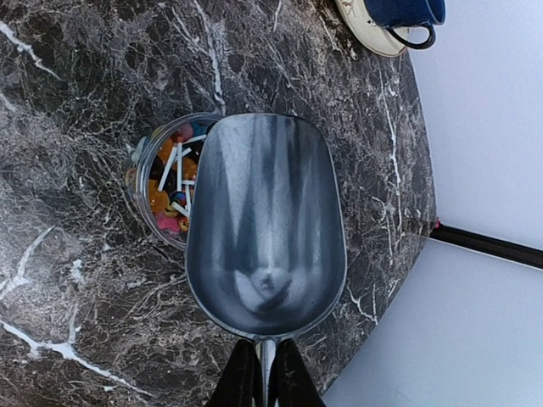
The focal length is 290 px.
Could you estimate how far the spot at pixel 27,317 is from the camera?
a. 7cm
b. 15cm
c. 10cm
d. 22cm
b. 15cm

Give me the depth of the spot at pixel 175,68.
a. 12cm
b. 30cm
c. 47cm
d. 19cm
d. 19cm

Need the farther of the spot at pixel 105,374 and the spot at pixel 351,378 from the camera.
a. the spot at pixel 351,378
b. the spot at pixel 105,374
a. the spot at pixel 351,378

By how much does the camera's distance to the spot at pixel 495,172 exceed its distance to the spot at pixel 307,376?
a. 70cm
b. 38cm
b. 38cm

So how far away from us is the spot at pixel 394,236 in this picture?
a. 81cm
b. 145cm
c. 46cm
c. 46cm

